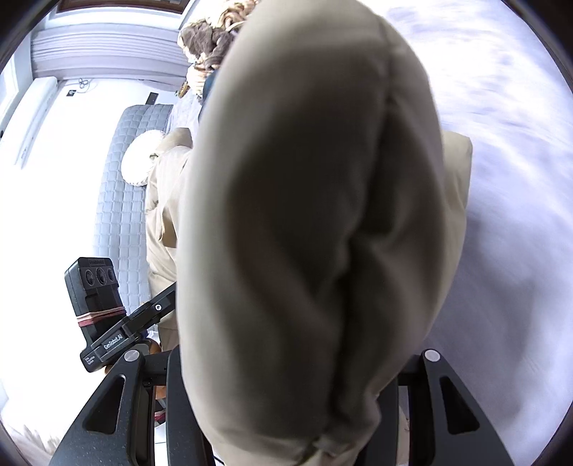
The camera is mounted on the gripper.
| depth of the surface at (148, 124) (metres) | 1.2 |
| distance camera to the surface at (120, 169) (metres) | 1.1 |
| the surface at (115, 224)-to-surface at (149, 84) depth gap (metres) | 0.3 |
| direct distance the surface at (153, 125)–the surface at (152, 89) (metres) | 0.8 |
